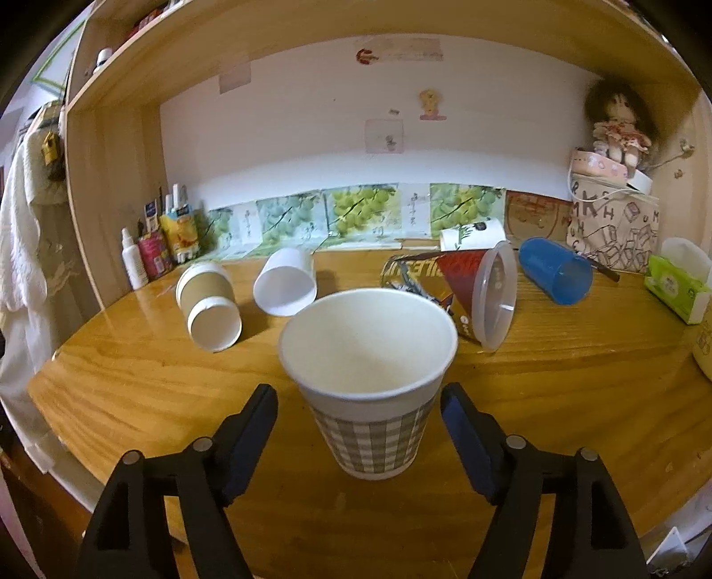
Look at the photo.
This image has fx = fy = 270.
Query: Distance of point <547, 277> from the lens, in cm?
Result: 26
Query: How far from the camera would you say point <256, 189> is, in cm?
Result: 52
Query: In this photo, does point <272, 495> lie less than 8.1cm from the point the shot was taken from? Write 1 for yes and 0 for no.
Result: 0
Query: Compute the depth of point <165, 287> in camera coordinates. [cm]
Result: 42
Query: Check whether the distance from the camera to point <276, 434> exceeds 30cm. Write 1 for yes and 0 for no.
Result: 0
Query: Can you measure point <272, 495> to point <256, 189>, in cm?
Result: 57
